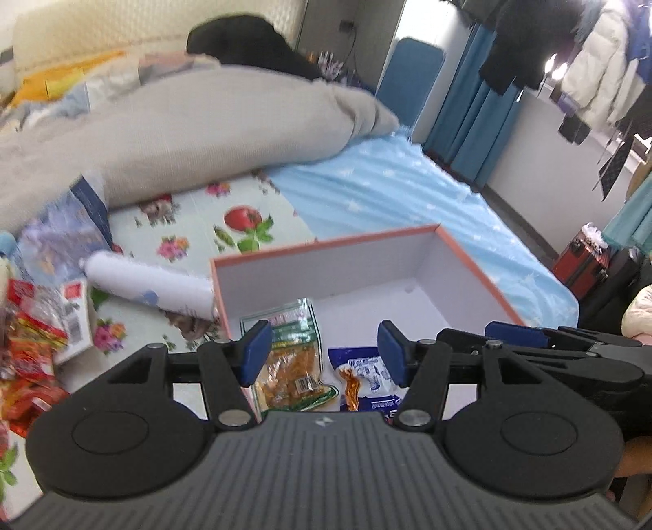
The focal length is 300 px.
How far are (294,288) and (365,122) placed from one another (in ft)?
2.10

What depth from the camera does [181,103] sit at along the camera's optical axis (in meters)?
0.62

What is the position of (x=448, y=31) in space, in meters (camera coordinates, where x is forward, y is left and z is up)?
(1.573, -0.858, 1.568)

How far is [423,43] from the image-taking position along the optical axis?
4.503 feet

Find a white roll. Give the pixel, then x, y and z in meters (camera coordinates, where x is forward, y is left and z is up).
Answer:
[151, 288], at (0.346, 0.223, -0.041)

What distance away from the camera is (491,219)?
76.4 cm

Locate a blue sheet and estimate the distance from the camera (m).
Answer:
(408, 196), 0.718 m

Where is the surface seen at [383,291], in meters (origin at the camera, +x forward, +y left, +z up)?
(0.489, -0.094, -0.057)

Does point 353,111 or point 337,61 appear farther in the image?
point 337,61

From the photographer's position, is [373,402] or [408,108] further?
[408,108]

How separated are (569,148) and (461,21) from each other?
1.17m

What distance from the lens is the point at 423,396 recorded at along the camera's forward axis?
6.9cm

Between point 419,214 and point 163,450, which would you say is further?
point 419,214

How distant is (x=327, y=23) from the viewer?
162.0 centimetres

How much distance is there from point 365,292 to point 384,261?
62 mm

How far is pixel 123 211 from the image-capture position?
0.48m

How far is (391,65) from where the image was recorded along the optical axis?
5.190 ft

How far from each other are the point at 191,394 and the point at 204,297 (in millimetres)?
121

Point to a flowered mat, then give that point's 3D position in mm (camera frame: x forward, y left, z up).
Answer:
(196, 228), at (497, 224, 47)

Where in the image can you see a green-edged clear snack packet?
(291, 367)

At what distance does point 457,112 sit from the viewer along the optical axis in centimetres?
206.4

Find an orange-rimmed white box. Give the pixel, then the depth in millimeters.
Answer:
(465, 261), 409 millimeters

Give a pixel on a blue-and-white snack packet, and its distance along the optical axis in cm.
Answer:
(367, 379), 33.4 cm
